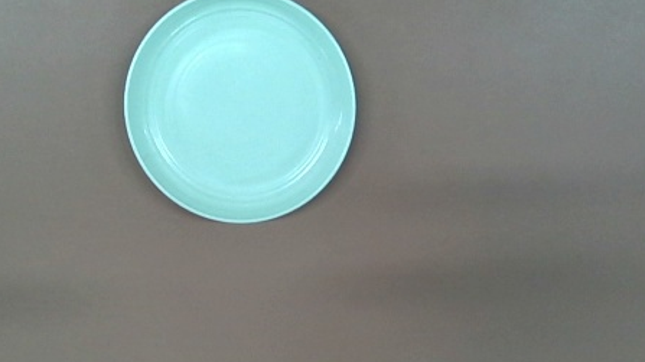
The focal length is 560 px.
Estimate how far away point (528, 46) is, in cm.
49.2
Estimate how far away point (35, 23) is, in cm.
48.0
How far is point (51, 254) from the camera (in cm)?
53.9
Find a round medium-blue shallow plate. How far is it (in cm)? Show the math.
Position in the image: (240, 90)
Edge pixels: (157, 23), (322, 188)
Size in pixels = sqrt((322 - 157)**2 + (188 - 23)**2) = 233 px
Actual size ~ 19.8 cm
Depth = focal length * actual size / size in pixels = 560 * 19.8 / 233 = 47.6 cm
